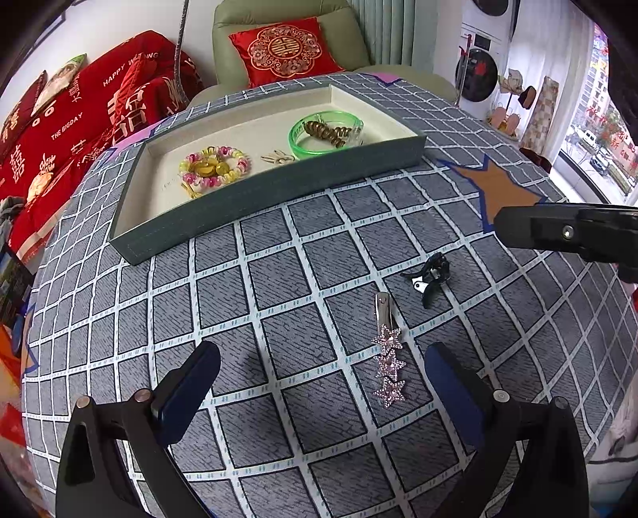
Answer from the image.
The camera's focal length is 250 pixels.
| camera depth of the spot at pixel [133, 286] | 15.2 centimetres |
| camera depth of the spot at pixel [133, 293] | 15.0 centimetres |
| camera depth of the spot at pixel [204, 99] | 56.8 centimetres |
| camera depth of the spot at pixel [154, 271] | 16.0 centimetres |
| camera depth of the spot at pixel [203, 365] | 8.9 centimetres |
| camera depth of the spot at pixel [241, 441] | 10.1 centimetres |
